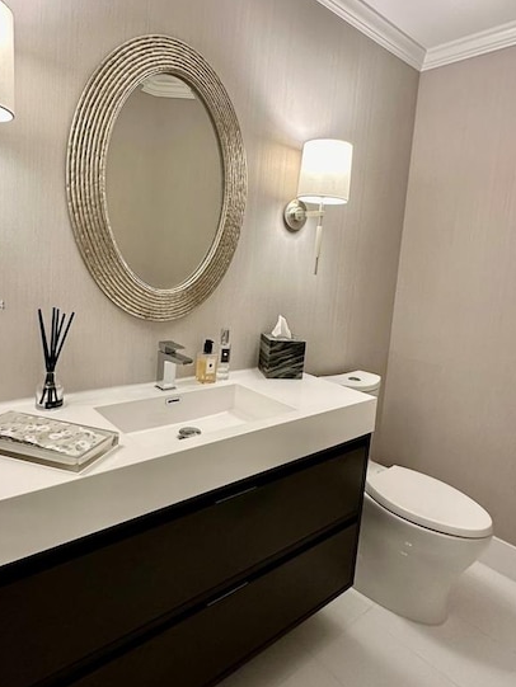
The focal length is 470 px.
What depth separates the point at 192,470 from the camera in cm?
115

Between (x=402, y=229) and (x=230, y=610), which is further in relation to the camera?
(x=402, y=229)

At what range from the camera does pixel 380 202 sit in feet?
7.71

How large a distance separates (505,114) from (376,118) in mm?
574

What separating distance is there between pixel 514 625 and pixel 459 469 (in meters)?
0.65

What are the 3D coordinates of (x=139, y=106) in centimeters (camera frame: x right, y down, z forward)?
(-37, -74, 139)

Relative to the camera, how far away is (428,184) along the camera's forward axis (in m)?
2.41

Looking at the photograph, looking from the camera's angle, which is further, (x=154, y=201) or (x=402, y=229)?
(x=402, y=229)

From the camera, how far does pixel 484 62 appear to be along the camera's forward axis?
7.08ft

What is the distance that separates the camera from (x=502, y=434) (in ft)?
7.41

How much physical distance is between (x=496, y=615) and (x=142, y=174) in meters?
2.21

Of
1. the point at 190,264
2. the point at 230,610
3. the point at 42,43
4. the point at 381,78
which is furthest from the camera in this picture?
the point at 381,78

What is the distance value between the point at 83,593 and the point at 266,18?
1.89 metres

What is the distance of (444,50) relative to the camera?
2.25 m

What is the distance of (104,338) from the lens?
146cm

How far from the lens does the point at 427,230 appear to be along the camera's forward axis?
244 cm

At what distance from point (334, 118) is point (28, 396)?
1.65 m

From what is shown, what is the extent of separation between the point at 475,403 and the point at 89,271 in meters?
1.89

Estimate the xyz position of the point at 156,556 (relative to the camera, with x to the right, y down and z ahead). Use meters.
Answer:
(-0.24, 0.49, 1.14)

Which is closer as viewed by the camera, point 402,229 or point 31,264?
point 31,264

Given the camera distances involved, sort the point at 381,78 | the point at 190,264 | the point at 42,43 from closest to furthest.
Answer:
the point at 42,43, the point at 190,264, the point at 381,78

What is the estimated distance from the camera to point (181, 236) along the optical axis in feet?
5.20

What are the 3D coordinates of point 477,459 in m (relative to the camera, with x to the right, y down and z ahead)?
(1.05, 0.54, 2.35)
